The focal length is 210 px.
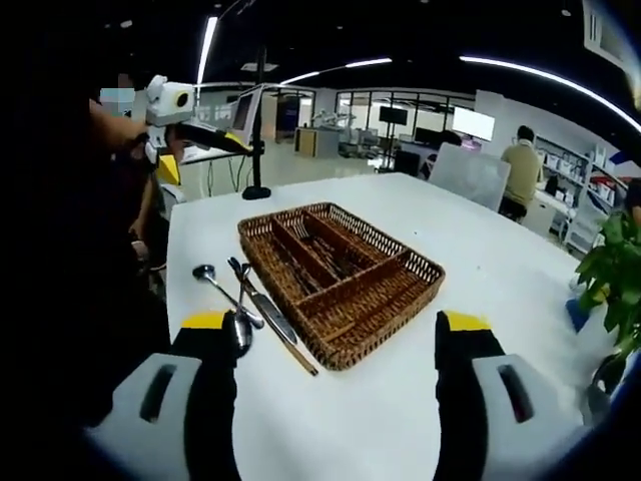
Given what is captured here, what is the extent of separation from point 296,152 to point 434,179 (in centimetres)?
470.5

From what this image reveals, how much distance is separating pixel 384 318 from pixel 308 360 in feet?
0.427

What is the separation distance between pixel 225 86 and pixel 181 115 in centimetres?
653.6

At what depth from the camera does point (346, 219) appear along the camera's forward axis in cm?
52.6

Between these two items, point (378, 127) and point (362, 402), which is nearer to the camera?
point (362, 402)

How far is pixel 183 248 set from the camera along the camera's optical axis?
398 mm

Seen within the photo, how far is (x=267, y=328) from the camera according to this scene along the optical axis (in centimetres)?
26.6

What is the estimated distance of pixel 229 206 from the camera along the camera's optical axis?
0.604m

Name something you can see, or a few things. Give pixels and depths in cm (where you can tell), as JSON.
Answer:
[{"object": "brown wicker cutlery basket", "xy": [433, 271], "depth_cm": 35.3}, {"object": "black stand", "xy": [258, 190], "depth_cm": 67.9}, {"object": "knife", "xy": [269, 312], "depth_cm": 29.0}, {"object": "potted green plant", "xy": [613, 275]}]

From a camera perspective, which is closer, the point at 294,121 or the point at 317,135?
the point at 317,135

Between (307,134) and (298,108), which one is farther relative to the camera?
(298,108)

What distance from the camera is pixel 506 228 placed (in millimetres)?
633

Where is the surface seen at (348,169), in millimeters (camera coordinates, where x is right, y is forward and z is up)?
(362, 4332, 1136)

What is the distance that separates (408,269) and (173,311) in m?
0.437

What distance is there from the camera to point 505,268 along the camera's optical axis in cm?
41.6

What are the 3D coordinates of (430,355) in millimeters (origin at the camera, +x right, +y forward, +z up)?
(142, 236, -188)

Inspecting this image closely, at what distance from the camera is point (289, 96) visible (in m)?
5.492

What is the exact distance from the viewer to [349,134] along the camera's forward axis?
5326 mm
